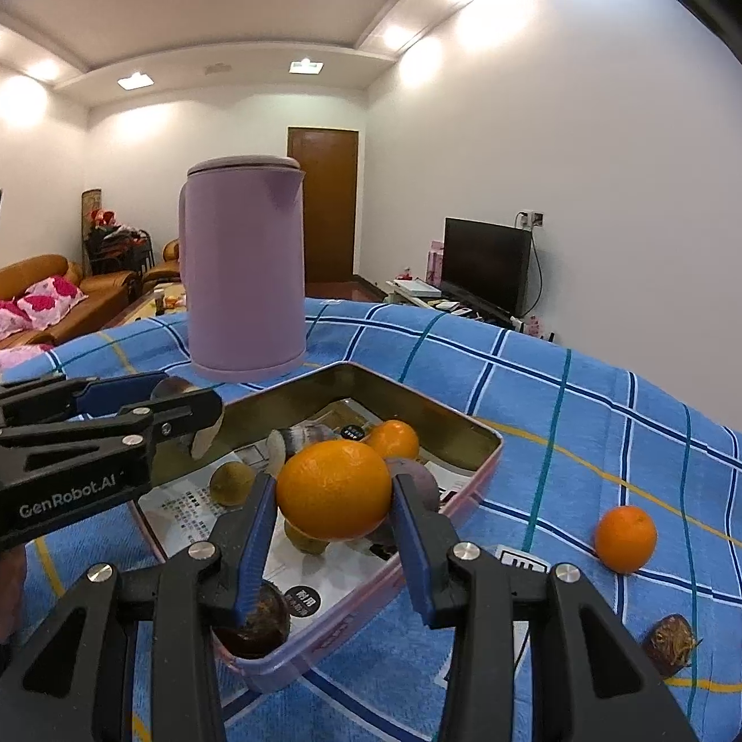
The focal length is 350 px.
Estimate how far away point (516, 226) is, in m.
1.510
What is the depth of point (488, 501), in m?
0.216
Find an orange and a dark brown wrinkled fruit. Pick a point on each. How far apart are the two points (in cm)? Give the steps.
Orange: at (334, 488), depth ~ 10.4 cm
Dark brown wrinkled fruit: at (264, 632), depth ~ 11.5 cm
Gap in the image plane ~ 7.3 cm
Depth gap = 11.5 - 10.4 = 1.1 cm
Distance = sqrt(gap in the image plane**2 + depth gap**2) = sqrt(7.3**2 + 1.1**2) = 7.4 cm
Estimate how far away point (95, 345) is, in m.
0.359
